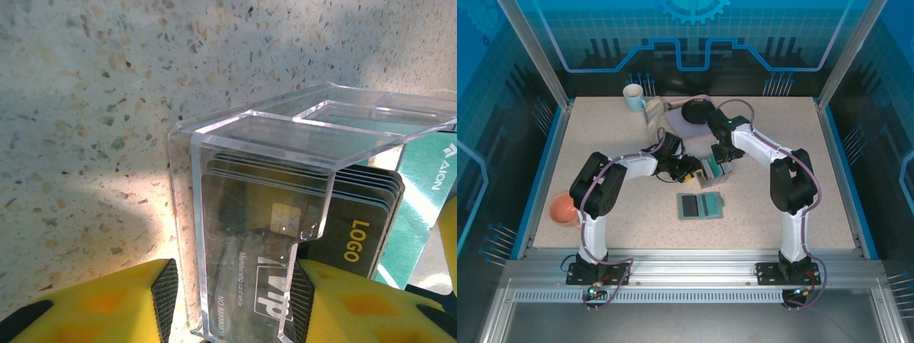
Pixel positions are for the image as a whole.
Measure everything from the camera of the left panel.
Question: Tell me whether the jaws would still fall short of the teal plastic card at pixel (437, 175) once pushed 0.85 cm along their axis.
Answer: Yes.

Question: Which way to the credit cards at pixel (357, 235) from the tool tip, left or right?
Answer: Right.

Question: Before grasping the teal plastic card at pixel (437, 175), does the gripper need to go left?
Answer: No.

